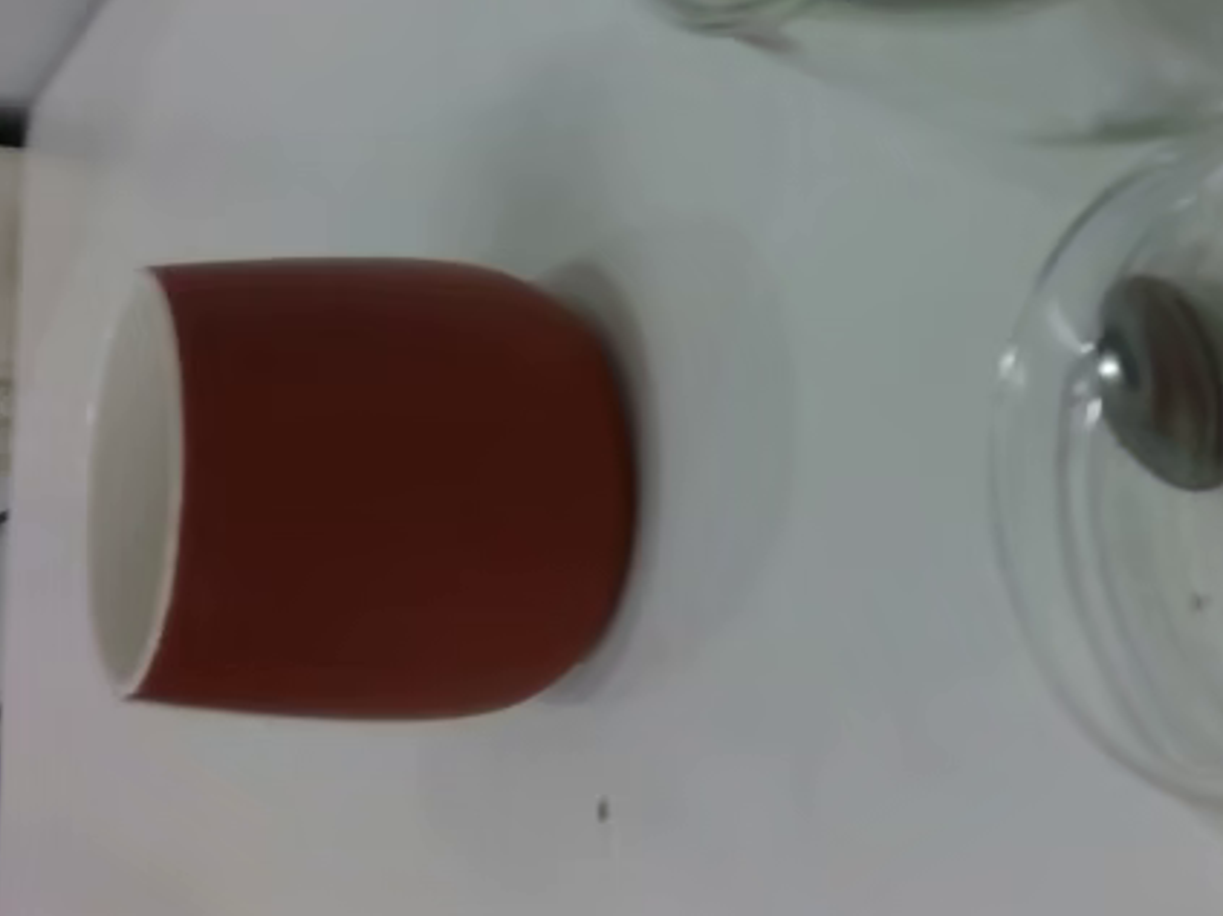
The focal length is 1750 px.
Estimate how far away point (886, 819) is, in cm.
27.1
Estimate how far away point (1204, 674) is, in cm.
21.7
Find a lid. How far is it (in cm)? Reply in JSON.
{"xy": [1059, 510], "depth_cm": 24.1}
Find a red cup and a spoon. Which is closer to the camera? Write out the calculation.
Red cup: at (380, 486), depth ~ 31.4 cm
Spoon: at (1178, 391), depth ~ 21.5 cm
Compare the depths: 21.5 < 31.4
Answer: spoon
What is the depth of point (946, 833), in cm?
25.9
